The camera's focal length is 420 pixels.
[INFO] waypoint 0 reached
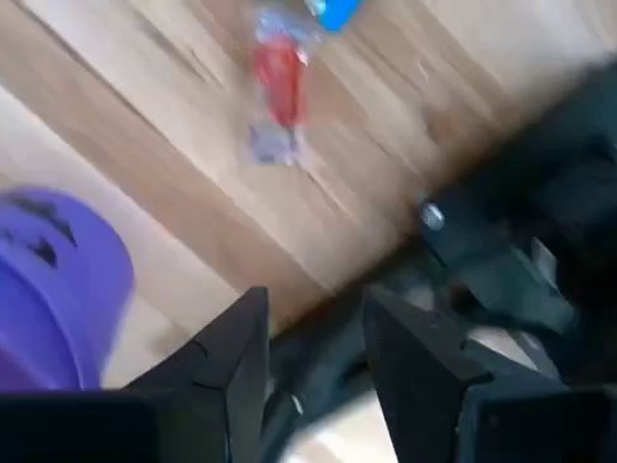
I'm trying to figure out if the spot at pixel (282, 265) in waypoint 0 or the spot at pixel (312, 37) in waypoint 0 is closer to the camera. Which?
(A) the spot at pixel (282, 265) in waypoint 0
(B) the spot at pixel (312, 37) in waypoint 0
B
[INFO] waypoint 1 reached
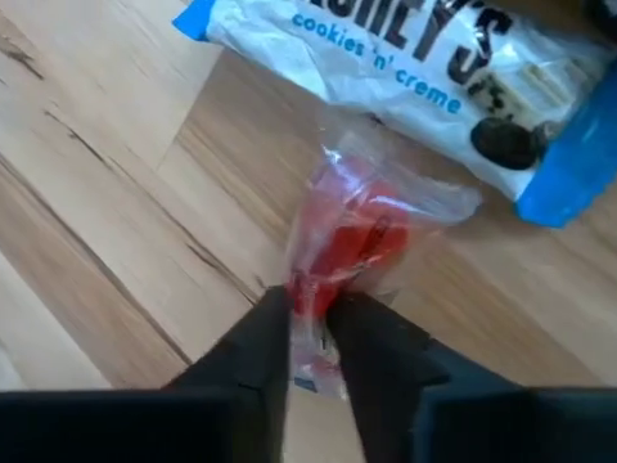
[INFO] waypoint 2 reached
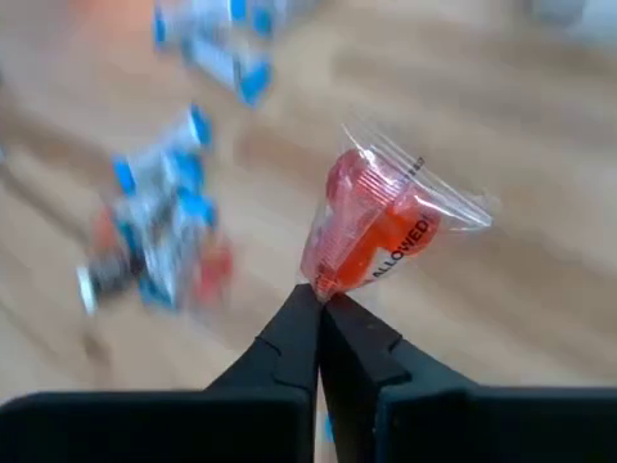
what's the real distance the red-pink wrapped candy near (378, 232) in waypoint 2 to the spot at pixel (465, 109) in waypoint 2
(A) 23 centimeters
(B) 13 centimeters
A
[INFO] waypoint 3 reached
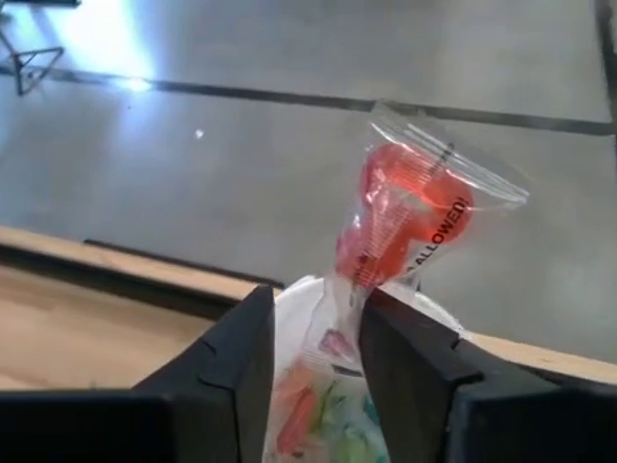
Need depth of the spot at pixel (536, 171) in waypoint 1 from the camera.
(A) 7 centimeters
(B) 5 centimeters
A
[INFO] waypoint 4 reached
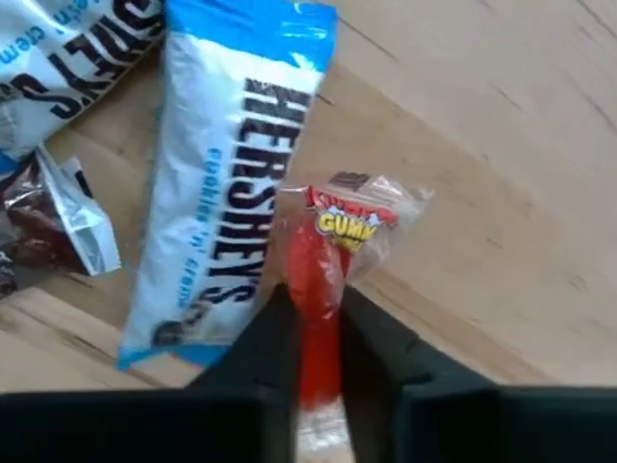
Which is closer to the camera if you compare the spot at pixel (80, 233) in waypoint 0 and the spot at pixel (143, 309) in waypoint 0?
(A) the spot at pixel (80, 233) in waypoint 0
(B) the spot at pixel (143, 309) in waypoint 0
A
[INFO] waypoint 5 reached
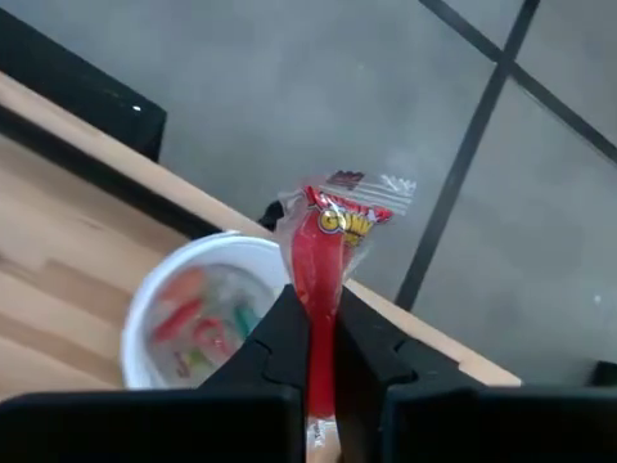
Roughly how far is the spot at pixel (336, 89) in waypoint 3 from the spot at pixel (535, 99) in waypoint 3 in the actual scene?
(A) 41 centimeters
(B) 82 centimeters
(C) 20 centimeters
B
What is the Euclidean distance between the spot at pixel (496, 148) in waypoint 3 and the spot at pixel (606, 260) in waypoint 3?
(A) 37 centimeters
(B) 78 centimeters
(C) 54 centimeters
C
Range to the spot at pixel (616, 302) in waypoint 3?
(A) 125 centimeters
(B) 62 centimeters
A
